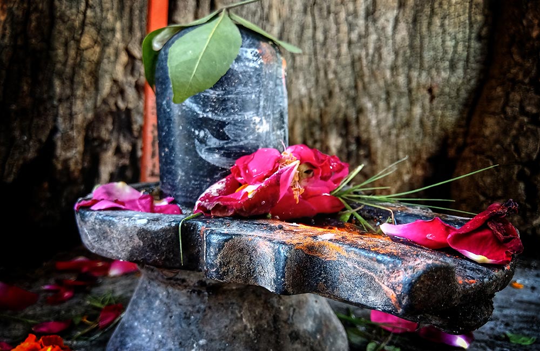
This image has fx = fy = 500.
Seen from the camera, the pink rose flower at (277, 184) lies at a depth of 189 millimeters.
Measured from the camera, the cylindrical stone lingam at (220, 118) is 224 millimeters away.
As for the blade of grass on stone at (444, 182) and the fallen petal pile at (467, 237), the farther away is the blade of grass on stone.
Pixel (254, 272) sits 168 millimeters from the camera.
